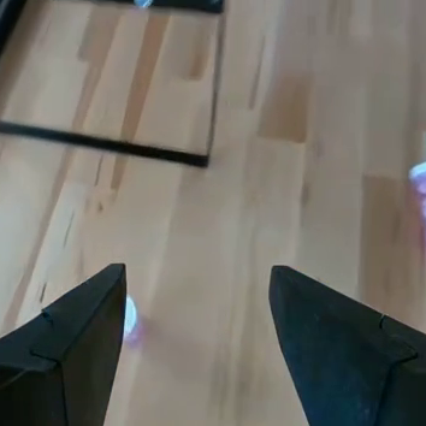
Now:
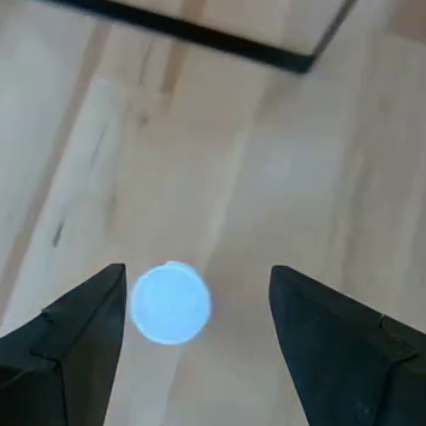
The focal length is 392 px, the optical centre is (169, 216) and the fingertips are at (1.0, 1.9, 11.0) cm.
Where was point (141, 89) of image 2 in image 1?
[97, 188]
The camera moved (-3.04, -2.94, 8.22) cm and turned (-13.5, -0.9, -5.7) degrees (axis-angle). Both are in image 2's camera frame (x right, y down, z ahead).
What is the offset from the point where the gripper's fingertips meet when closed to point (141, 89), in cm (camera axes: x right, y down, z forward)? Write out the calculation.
Match in image 1: (97, 188)
Lens distortion: small
Corrected for the turn = (97, 188) rotated by (13.5, 0.9, 5.7) degrees = (108, 85)
Shift in x = 108 - 141 = -33 px
Pixels from centre = 108 - 169 = -61 px
Depth = (focal length * move right - pixels from centre * move ahead) / shift = (392 * (-3.04) - (-61) * 8.22) / (-33) = (-1191.68 - (-501.42)) / (-33) = -690.26 / (-33) = 20.9 cm
Right of the camera = (x - centre x) * depth / focal length = (141 - 169) * 20.9 / 392 = -1.5 cm
Down from the camera = (y - centre y) * depth / focal length = (89 - 216) * 20.9 / 392 = -6.8 cm
Offset = (right, down, depth) - fingertips = (-1.5, -6.8, 20.9) - (1.0, 1.9, 11.0) = (-2.5, -8.7, 9.9) cm
If I closed now, would that point be between the fingertips? no
